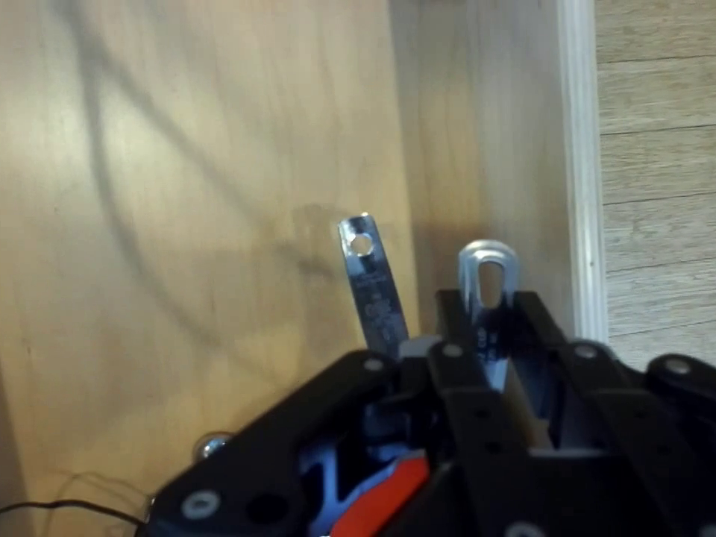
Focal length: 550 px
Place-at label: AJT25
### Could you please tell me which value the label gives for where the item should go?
AJT25

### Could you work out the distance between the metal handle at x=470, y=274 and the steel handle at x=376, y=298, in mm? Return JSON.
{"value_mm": 55}

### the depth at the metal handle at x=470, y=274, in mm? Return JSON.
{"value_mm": 167}

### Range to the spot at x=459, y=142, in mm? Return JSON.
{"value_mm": 252}

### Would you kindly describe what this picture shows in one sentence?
A black robotic gripper is reaching over metal measuring-cup-like handles in a light wooden drawer or box, with a pale wood-look floor to the right.

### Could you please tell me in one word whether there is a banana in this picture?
No

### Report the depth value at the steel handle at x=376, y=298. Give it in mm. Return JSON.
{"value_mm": 213}

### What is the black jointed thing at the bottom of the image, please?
A robotic gripper

